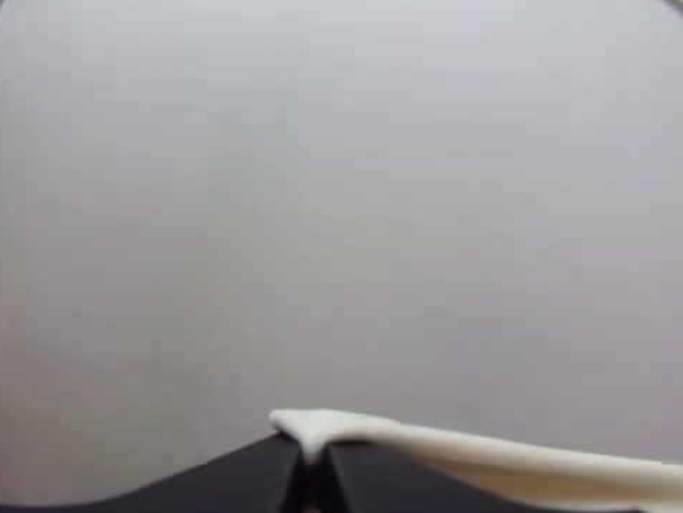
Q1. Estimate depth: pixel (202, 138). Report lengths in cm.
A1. 46.8 cm

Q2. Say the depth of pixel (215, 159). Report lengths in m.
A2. 0.466 m

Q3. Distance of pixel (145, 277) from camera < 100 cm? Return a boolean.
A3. true

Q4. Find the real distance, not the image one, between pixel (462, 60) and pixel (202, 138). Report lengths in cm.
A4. 29.1 cm

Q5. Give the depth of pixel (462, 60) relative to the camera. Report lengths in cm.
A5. 50.3 cm

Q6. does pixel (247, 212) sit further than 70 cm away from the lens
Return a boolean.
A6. false

